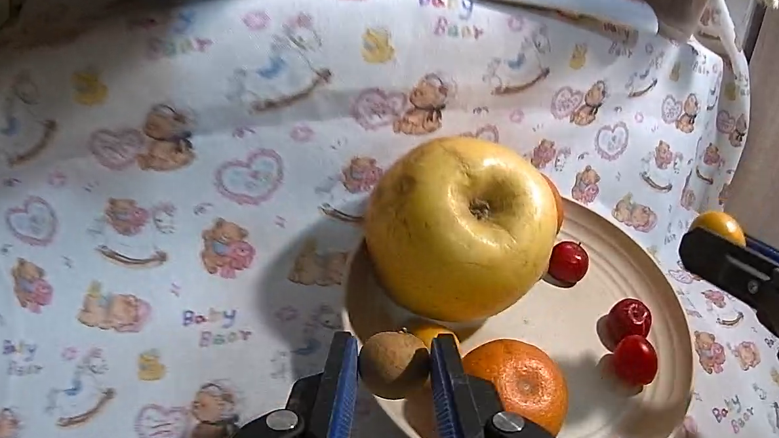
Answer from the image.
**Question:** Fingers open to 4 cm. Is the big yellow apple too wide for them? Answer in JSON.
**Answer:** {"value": true}

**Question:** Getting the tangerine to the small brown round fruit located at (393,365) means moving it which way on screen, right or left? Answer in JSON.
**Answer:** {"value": "left"}

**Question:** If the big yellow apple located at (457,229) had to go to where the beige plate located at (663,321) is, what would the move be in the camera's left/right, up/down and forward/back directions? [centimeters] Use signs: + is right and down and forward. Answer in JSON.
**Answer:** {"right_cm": 13.7, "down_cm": 5.2, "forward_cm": 4.2}

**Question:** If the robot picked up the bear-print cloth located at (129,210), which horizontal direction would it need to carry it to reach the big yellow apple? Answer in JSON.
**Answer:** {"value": "right"}

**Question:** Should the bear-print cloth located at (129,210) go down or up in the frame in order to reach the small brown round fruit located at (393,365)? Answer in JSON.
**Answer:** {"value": "down"}

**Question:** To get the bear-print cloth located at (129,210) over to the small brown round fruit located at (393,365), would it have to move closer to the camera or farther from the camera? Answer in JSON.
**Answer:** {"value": "closer"}

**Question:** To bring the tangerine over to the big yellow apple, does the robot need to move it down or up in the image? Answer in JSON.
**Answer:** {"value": "up"}

